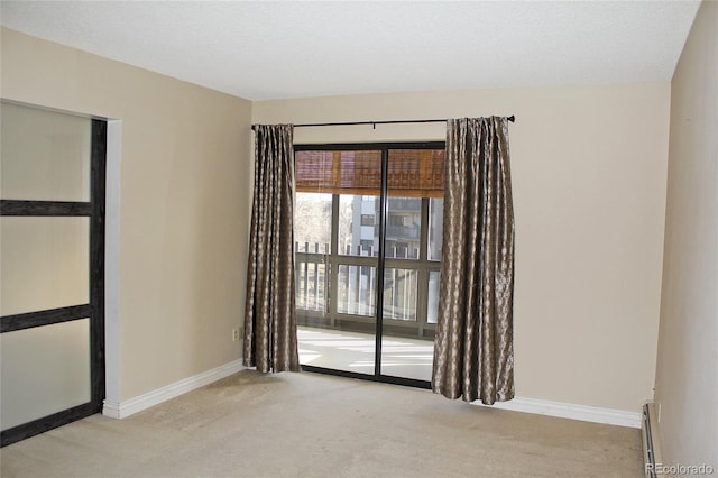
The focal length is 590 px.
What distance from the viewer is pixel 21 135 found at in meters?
3.46

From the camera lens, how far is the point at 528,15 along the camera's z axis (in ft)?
9.06

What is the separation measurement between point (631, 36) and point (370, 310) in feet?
9.49

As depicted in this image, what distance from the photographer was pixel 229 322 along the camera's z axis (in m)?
5.10

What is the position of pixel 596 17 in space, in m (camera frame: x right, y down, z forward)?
(1.12, -1.04, 2.77)

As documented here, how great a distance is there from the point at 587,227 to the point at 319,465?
2436 mm

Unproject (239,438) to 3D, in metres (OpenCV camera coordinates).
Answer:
(-0.75, 1.26, 3.72)

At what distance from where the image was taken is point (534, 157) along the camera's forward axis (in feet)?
14.1

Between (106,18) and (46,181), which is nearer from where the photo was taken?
(106,18)

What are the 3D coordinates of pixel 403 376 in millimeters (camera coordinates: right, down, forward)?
(369, 1144, 4906)

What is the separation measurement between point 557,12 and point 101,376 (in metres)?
3.59

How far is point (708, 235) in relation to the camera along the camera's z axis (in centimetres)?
211

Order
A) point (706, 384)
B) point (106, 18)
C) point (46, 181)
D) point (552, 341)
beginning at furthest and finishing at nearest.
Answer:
point (552, 341) > point (46, 181) > point (106, 18) > point (706, 384)

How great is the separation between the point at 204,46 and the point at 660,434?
342 centimetres

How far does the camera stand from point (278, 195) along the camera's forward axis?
16.4 feet

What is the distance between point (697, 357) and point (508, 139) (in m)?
2.45

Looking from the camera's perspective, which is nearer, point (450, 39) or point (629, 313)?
point (450, 39)

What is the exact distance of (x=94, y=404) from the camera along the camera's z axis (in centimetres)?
403

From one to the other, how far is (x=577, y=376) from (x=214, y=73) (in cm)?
337

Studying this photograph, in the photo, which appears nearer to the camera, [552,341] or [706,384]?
[706,384]

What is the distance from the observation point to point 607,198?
412 centimetres

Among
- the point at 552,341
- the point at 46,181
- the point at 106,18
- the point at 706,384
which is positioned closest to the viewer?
the point at 706,384

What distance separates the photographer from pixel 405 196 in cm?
484
